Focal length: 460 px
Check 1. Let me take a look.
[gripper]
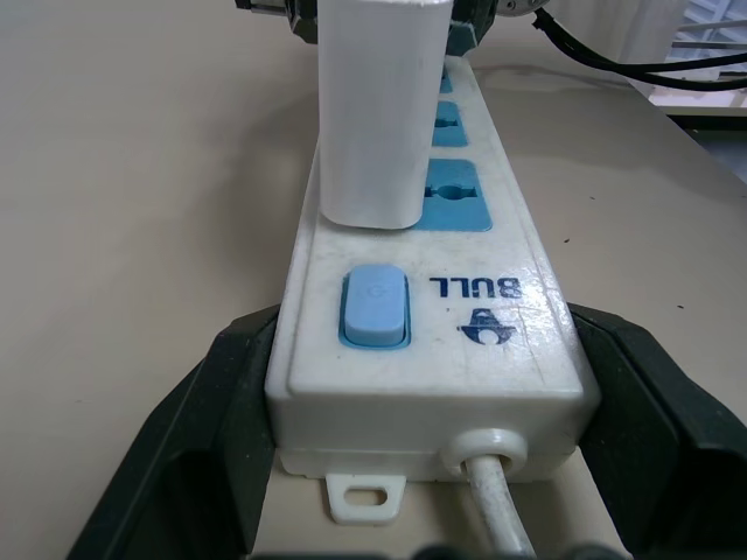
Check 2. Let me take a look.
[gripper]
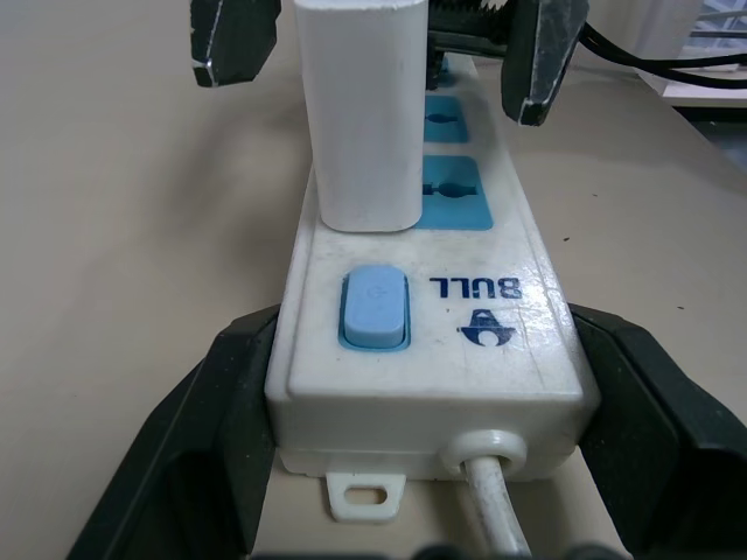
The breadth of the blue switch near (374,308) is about 1.2cm.
